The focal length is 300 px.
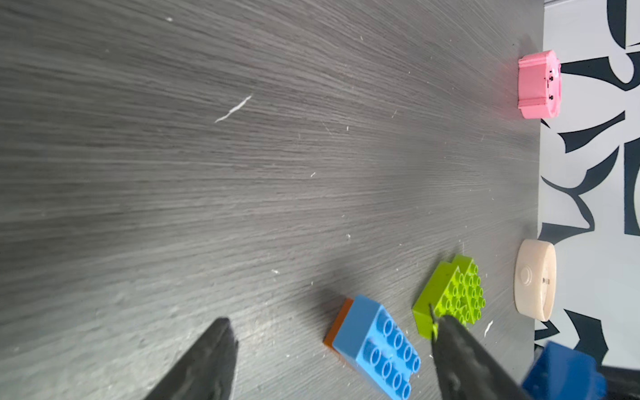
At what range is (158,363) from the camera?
0.138 metres

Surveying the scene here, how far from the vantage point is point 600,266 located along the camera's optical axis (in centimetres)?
59.0

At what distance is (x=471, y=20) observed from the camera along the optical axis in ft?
1.087

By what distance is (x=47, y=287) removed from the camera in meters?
0.110

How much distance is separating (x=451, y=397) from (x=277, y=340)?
0.112m

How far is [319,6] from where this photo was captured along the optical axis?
0.578 ft

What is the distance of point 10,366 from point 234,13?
0.495ft

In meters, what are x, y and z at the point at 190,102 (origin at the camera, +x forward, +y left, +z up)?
(0.133, 0.058, 0.041)

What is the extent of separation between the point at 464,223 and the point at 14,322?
364 mm

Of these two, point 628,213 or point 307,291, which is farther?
point 628,213

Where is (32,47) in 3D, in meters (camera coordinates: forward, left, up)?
(0.097, 0.095, 0.047)

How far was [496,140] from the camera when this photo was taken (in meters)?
0.411

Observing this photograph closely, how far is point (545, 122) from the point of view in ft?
2.073

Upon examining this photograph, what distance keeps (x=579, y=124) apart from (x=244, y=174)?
28.87 inches

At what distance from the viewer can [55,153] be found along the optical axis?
105 millimetres

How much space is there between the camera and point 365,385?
24.2cm

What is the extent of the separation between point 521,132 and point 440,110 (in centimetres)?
30.7

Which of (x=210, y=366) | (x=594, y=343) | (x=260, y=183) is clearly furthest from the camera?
(x=594, y=343)

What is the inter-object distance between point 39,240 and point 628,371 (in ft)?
0.838

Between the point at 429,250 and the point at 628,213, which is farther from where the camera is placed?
the point at 628,213

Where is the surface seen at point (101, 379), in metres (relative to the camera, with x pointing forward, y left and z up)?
(0.124, 0.082, -0.062)

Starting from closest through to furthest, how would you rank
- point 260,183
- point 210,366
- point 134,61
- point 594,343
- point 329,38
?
point 210,366 → point 134,61 → point 260,183 → point 329,38 → point 594,343

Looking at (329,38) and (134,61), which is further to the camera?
(329,38)
